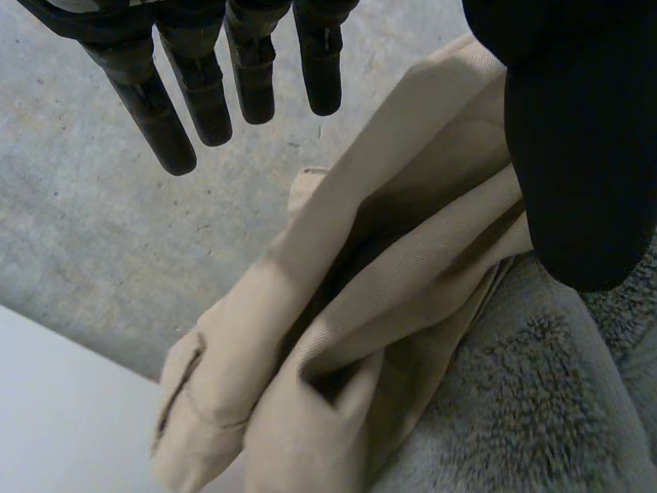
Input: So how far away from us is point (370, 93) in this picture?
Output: ~453 millimeters
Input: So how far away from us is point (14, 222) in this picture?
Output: ~395 millimeters
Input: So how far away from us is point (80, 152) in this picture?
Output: ~404 millimeters
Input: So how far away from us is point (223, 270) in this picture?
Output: ~431 millimeters
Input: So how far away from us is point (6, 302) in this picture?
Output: ~396 millimeters
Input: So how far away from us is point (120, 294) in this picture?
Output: ~414 millimeters
